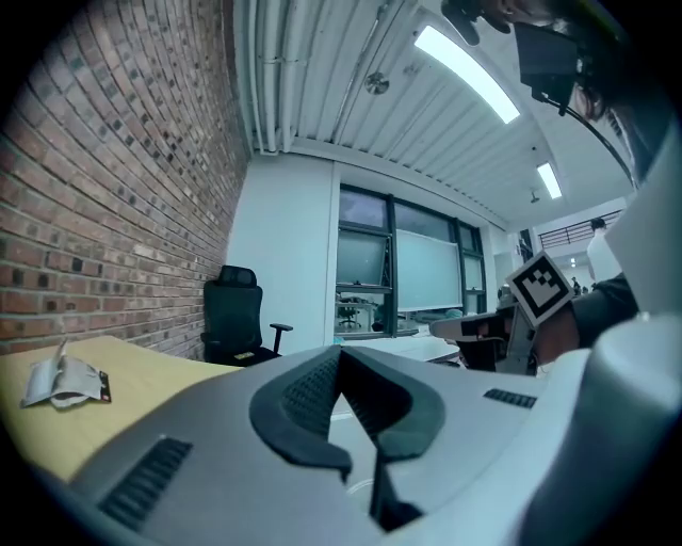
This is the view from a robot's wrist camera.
The distance from the camera to the surface at (x=440, y=298) is 8.5 ft.
The surface at (x=391, y=221) lies at roughly 7.9 ft from the camera.
Between the surface at (x=421, y=245) and the surface at (x=240, y=172), the distance is 9.3 ft.
The straight-line distance between the surface at (x=250, y=223) and the surface at (x=272, y=203) is 1.1 ft.
From the viewpoint of this photo, the surface at (x=421, y=245) is 8.5 ft away.
The depth of the surface at (x=272, y=203) is 5.4 ft.
